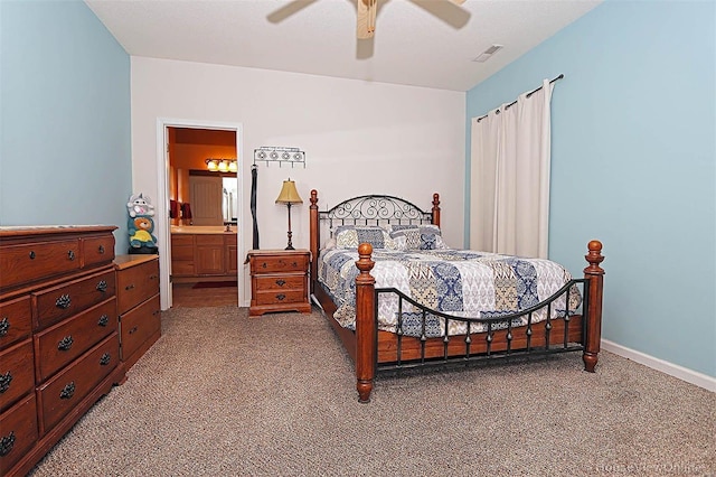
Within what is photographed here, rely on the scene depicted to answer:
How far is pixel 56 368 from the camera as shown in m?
1.48

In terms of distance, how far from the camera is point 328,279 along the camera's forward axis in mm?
3160

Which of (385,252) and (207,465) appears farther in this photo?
(385,252)

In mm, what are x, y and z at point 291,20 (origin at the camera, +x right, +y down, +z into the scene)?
(-558, -1825, 2945)

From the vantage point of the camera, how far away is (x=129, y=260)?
246 centimetres

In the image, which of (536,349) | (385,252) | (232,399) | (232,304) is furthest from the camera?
(232,304)

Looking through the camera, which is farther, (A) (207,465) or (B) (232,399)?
(B) (232,399)

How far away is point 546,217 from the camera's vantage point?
320cm

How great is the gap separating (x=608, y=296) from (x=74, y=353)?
3.40m

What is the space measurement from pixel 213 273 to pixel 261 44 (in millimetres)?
3596

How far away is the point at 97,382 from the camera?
1.80 metres

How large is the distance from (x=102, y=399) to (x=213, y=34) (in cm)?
299

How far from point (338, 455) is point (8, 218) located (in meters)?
2.19

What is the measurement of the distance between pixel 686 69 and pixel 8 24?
4.00m

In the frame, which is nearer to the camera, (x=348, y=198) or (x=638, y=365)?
(x=638, y=365)

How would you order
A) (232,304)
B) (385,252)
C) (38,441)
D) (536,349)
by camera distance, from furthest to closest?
1. (232,304)
2. (385,252)
3. (536,349)
4. (38,441)

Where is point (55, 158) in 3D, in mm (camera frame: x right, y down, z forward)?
(-2054, -543, 2383)

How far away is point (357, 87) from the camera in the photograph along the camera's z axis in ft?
13.8

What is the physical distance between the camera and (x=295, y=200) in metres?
3.77

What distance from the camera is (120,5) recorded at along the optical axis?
109 inches

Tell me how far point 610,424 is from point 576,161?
2.10 m

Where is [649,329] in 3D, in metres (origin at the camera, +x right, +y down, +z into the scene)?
(2.00, 0.62, 2.40)

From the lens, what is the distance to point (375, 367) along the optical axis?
1.92 m
